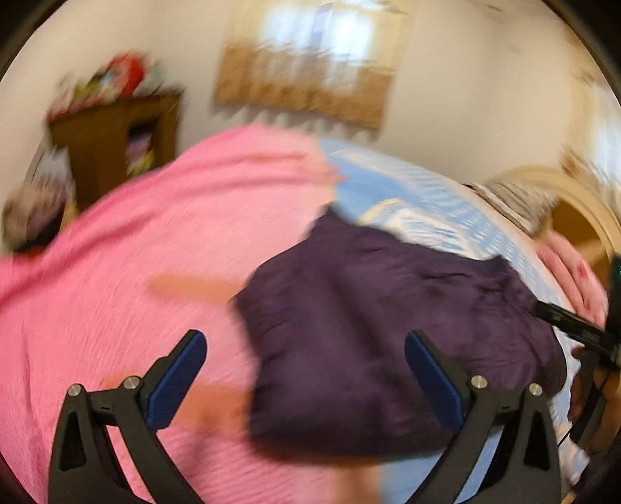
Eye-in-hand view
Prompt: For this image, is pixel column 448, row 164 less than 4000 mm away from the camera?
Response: yes

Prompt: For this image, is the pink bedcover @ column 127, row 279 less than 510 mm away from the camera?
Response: yes

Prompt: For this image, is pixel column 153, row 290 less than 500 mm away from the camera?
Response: yes

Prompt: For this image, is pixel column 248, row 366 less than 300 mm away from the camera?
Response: yes

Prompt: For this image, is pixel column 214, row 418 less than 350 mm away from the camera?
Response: yes

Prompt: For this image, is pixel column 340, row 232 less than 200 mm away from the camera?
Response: no

